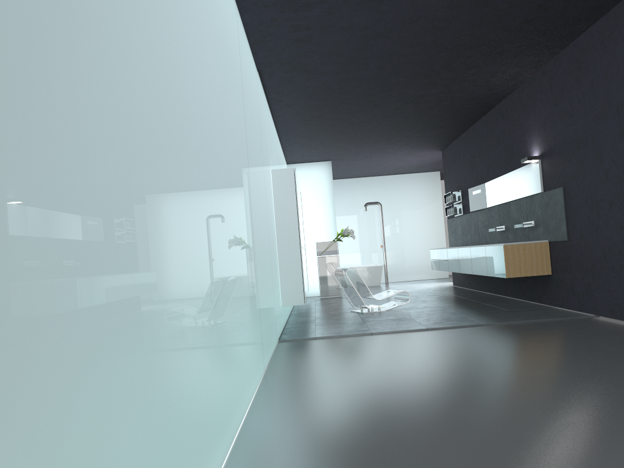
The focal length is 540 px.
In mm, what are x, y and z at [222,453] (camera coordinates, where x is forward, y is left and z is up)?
(3036, 502, -1168)

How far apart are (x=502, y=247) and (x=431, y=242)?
10.3 meters

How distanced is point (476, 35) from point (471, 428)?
5394 millimetres

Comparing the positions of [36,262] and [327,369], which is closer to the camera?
[36,262]

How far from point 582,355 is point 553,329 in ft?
5.43

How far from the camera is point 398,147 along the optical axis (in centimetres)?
1406

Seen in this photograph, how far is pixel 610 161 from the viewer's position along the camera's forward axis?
6.75 meters

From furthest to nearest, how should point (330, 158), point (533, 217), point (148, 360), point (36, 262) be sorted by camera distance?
point (330, 158), point (533, 217), point (148, 360), point (36, 262)

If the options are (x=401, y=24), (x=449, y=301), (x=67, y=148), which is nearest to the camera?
(x=67, y=148)

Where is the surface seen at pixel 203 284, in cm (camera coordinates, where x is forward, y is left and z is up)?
(288, 58, -20)

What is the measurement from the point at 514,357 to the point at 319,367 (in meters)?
1.92

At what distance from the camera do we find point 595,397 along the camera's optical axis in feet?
12.4

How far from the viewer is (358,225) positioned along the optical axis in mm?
19010

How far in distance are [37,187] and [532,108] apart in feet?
29.8

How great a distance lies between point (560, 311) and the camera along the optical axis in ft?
26.9

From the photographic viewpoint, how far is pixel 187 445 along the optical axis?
2.30 metres

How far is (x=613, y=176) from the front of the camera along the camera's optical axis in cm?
672

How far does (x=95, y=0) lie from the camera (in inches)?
65.0

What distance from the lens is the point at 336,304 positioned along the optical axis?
12299 millimetres

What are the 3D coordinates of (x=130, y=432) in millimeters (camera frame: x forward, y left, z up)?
(1656, 556, -574)

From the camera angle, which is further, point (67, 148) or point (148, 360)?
point (148, 360)

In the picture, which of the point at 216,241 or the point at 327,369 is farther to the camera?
the point at 327,369

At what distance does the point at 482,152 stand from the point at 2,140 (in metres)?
11.6
